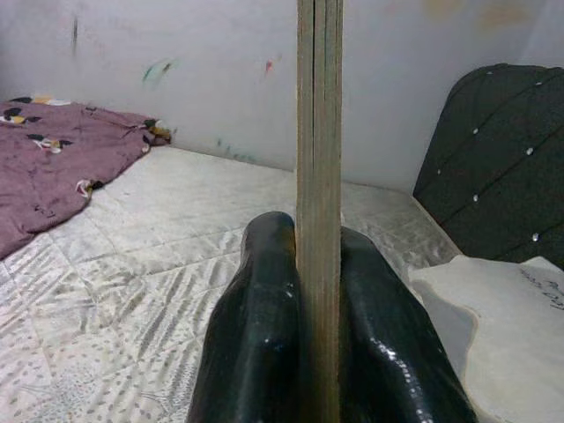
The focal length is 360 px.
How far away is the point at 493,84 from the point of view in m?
1.123

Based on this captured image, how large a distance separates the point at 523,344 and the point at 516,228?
1.532 feet

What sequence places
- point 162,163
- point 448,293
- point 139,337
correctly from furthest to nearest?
point 162,163 → point 448,293 → point 139,337

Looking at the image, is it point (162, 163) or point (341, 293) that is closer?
point (341, 293)

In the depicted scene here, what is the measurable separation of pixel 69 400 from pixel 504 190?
1049 mm

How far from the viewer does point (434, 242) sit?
112.9 centimetres

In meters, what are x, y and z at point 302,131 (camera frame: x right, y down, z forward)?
(0.004, -0.015, 0.069)

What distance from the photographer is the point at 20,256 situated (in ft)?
2.270

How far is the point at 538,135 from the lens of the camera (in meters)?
0.893

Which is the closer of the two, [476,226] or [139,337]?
[139,337]

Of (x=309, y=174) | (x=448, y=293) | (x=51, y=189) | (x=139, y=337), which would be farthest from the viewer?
(x=51, y=189)

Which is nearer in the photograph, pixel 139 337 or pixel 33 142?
pixel 139 337

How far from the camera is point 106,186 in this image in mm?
1024

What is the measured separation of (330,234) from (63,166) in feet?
3.819

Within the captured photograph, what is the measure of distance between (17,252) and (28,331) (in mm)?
231

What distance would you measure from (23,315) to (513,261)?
3.403 ft

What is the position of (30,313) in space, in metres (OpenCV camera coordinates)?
(-0.407, 0.166, 0.577)

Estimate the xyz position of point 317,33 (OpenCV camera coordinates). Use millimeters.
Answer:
(6, -34, 69)

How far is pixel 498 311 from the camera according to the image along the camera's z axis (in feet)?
1.944

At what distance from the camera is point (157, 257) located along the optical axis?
2.544ft

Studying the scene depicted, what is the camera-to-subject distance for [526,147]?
921 mm

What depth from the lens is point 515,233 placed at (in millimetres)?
903

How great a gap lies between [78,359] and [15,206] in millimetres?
472
